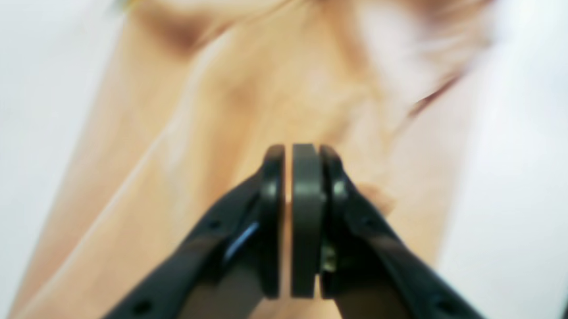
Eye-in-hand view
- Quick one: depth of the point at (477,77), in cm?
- I'd say 19.3 cm.
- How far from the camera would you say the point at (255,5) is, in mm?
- About 196 mm.
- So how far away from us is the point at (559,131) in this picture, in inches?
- It's roughly 7.4 in from the lens.
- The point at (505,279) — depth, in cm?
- Estimated at 17.4 cm.
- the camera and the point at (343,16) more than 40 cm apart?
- no
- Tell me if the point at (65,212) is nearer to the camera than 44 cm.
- yes
